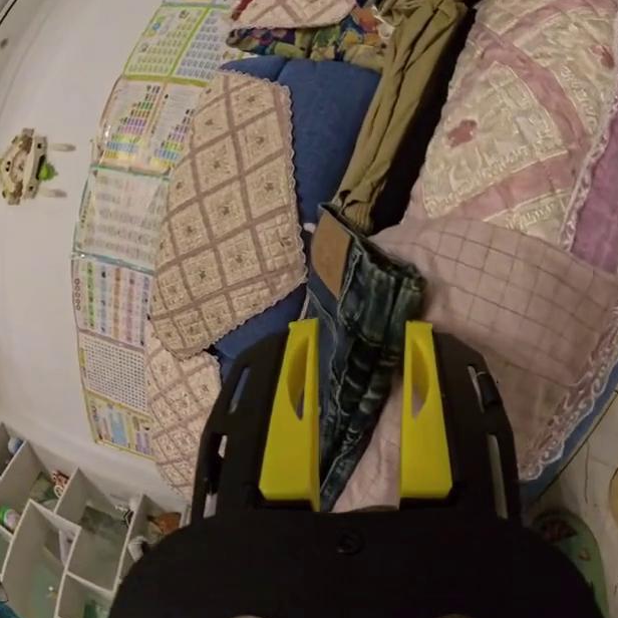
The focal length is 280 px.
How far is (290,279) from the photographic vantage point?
1101mm

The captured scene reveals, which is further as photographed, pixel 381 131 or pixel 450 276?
pixel 381 131

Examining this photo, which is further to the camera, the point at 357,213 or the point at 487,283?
the point at 357,213

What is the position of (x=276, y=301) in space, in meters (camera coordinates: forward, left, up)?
(1.131, 0.131, 0.030)

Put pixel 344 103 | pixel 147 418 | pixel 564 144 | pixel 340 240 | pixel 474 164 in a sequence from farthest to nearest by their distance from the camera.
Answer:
pixel 147 418 → pixel 344 103 → pixel 340 240 → pixel 474 164 → pixel 564 144

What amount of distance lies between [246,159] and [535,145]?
1054 millimetres

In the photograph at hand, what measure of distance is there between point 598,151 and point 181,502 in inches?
132.98

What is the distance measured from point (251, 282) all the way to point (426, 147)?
34.36 inches

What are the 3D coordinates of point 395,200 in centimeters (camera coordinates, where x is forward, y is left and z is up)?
(39.9, -12.7, 16.9)

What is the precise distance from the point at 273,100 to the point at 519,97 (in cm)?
103.4

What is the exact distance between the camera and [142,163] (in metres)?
1.598

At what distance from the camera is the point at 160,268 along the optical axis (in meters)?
1.320

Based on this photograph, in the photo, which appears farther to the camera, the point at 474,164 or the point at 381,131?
the point at 381,131

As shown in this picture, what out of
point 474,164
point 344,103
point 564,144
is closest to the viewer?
point 564,144

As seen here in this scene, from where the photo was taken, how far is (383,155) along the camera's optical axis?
15.64 inches

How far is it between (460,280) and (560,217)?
0.421 ft

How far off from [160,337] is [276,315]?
80.3 cm

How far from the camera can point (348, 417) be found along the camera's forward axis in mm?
332

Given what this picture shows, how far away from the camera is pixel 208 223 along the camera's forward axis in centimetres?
115.2

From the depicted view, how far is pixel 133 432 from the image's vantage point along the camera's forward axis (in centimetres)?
226.4

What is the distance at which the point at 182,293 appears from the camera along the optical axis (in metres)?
1.296

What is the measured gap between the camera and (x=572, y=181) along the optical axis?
182 millimetres

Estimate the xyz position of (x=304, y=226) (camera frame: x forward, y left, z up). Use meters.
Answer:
(1.029, 0.023, 0.306)
